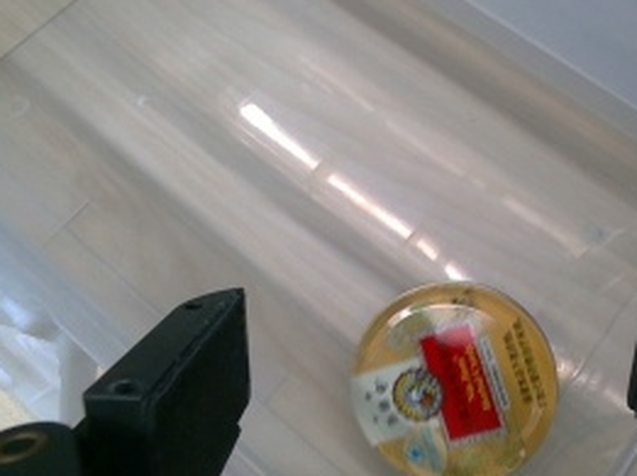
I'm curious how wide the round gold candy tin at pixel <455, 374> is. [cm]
7.0cm
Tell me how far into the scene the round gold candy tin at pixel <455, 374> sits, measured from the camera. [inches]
7.2in
